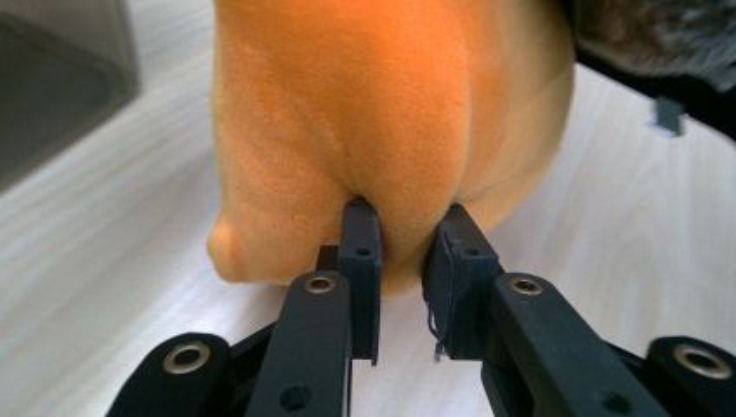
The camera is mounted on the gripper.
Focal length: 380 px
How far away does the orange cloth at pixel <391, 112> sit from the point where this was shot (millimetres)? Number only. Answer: 74
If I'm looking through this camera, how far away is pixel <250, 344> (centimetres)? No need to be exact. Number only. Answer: 6
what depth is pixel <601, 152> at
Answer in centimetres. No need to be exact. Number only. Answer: 26
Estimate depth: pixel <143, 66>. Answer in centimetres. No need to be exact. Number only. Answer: 22
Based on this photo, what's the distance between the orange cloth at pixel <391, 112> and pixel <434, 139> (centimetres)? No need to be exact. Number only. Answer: 1
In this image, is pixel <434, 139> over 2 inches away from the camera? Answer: Yes.
